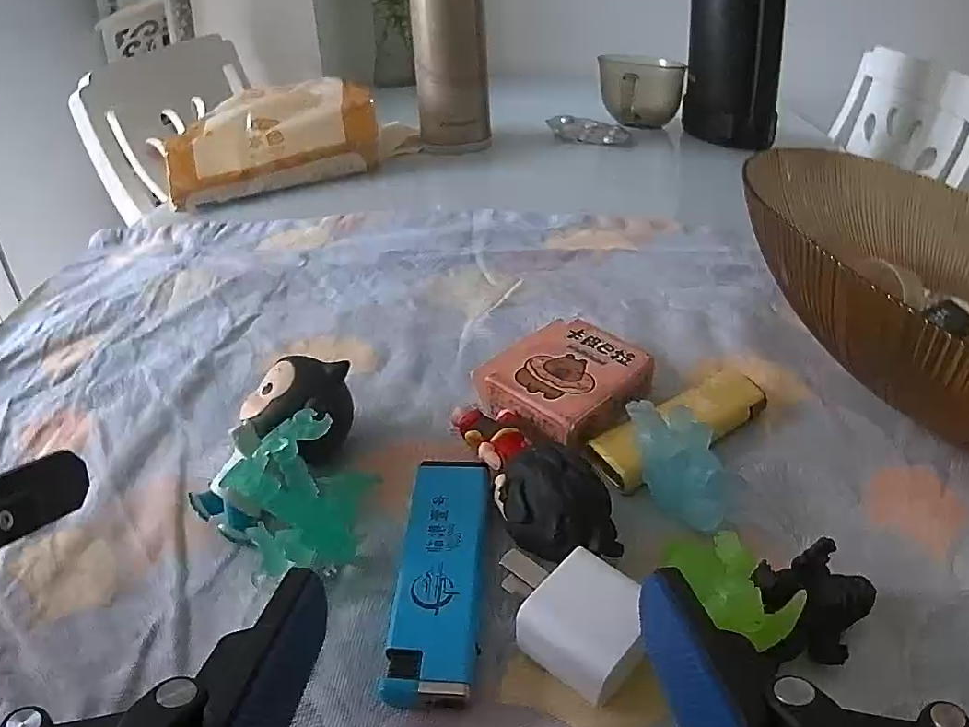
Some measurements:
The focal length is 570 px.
Q: Can I get the width of the blue lighter? Give it in inches. No need to be exact. Answer in JSON.
A: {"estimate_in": 1}
Q: Estimate the distance that separates the blue lighter seen at x=438, y=585 and the tall black flask seen at x=746, y=45. Give it in inches. No need to be exact. Answer in JSON.
A: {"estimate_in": 23}
Q: Please tell me the depth of the tall black flask as seen from the camera. Give it in inches. No need to be exact. Answer in JSON.
A: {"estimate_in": 17}
Q: Could you estimate how far the blue lighter is from the camera? Give it in inches. No need to be exact. Answer in JSON.
A: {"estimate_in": 6}
